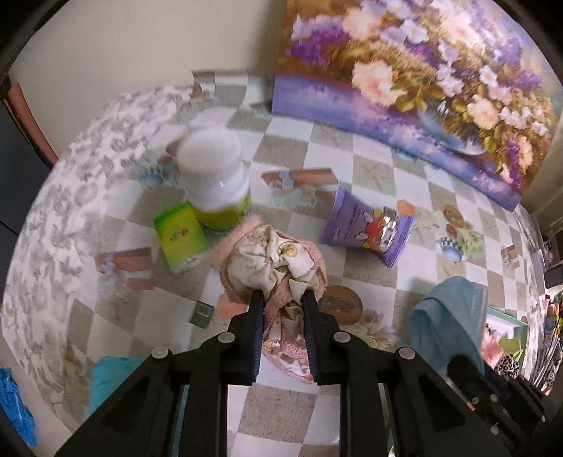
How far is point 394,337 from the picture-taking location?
0.189 metres

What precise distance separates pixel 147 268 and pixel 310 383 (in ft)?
0.671

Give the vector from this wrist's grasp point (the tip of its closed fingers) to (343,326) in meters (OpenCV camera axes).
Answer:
(0.062, 0.048, 0.063)

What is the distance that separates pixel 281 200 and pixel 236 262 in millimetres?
145

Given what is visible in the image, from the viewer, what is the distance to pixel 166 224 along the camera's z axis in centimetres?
19.9

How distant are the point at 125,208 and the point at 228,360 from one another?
0.854 feet

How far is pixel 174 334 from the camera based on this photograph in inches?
7.07

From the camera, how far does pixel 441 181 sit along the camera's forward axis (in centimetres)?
28.1

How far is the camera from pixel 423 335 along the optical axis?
114 millimetres

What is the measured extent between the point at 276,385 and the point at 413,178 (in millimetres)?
330

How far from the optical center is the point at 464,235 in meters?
0.244

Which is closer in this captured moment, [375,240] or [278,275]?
[278,275]

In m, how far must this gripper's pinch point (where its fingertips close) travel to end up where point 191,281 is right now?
0.114

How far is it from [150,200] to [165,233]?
3.05 inches

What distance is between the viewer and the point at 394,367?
0.199ft

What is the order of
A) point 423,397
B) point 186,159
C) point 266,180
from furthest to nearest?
point 266,180 > point 186,159 > point 423,397

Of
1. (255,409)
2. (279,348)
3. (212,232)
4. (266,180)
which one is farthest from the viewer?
(266,180)

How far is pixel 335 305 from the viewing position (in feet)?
0.662

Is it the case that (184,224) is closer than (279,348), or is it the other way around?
(279,348)

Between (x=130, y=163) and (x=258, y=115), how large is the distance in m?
0.219

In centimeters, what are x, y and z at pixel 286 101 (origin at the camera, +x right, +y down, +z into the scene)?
(0.9, -21.9, 28.7)

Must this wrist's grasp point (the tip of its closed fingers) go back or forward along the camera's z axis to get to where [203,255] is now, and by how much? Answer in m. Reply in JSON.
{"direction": "forward", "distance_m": 0.066}

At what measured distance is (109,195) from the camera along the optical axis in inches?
9.30

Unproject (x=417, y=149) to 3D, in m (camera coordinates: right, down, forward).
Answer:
(0.231, -0.156, 0.287)

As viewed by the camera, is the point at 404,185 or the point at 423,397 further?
the point at 404,185

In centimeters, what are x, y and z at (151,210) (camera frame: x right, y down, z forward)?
(-15.8, -3.8, 23.0)

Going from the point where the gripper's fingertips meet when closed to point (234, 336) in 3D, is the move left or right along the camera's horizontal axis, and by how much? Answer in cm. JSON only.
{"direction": "left", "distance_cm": 1.8}
